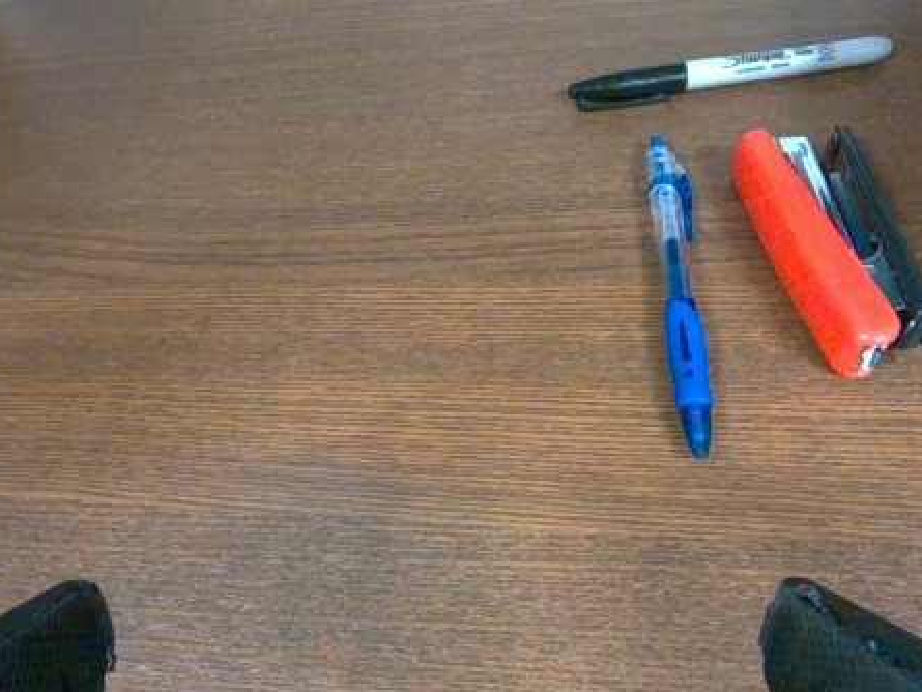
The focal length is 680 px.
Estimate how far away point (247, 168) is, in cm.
32.0
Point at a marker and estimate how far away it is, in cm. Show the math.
Location: (639, 85)
Edges: (573, 98), (892, 43)
Apparent span = √((892 − 573)² + (98 − 43)²) = 324 px
Real span ≈ 13.6 cm
Depth = focal length × real span ÷ apparent span = 680 × 13.6 ÷ 324 = 28.5 cm
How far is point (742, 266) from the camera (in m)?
0.246
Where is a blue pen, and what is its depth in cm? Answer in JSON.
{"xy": [672, 187], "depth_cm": 25.9}
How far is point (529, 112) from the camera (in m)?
0.311
